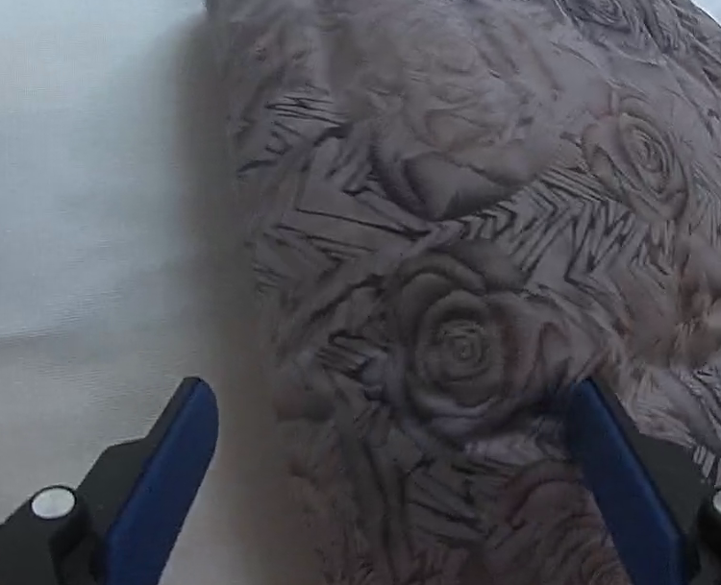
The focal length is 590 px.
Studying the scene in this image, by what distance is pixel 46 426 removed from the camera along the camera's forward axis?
0.143m

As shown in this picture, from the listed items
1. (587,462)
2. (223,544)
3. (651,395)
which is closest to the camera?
(587,462)

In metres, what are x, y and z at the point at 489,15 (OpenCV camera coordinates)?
(0.035, -0.076, 0.146)

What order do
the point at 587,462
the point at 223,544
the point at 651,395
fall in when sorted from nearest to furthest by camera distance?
the point at 587,462, the point at 651,395, the point at 223,544

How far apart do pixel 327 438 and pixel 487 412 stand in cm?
3.7

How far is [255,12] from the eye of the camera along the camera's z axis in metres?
0.154

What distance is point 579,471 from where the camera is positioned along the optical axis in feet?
0.355

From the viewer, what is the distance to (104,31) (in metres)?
0.180

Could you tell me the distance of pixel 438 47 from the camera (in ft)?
0.450

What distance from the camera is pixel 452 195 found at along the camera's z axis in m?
0.126

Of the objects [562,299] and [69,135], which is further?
[69,135]

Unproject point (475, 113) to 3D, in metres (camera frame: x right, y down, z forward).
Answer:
(0.027, -0.042, 0.131)

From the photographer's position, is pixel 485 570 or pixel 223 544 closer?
pixel 485 570

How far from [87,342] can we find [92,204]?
0.139 feet

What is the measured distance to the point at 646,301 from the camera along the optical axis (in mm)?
130

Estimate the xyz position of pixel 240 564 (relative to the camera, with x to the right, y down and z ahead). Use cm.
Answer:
(-3.5, 7.8, 15.3)

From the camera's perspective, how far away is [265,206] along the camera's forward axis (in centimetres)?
14.1

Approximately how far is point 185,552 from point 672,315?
14.5 centimetres

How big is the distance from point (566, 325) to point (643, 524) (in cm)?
4.9

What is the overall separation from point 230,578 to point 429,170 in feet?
0.404

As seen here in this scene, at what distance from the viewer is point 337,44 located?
14.2cm

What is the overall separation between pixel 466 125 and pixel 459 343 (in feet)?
0.165

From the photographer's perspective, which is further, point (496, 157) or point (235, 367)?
point (235, 367)
